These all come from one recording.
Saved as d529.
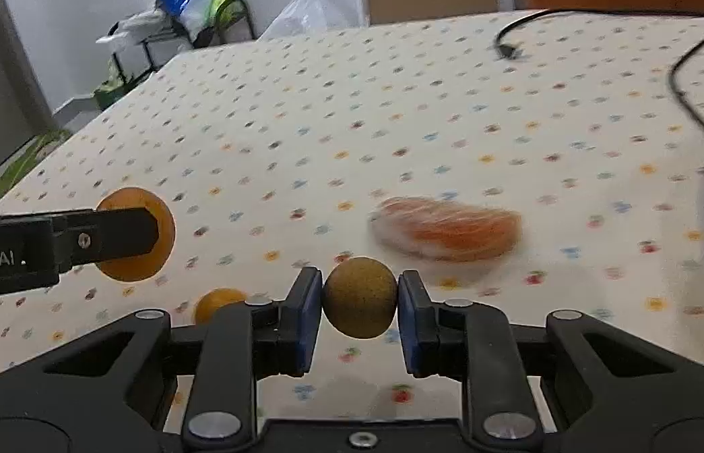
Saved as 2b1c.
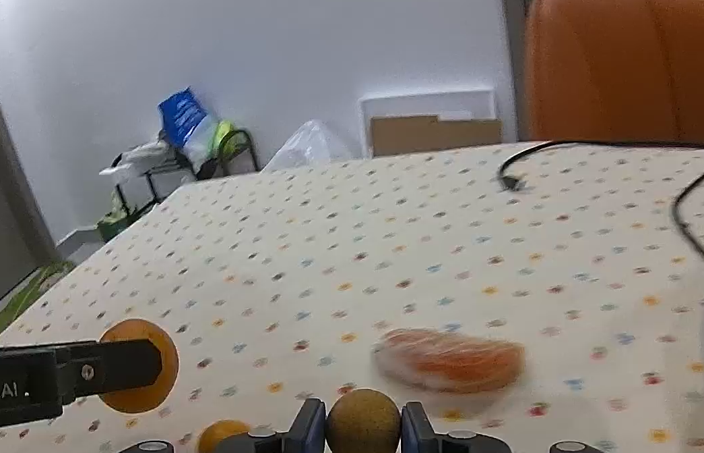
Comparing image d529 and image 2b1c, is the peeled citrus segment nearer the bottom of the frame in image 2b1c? yes
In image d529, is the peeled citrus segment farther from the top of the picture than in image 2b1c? no
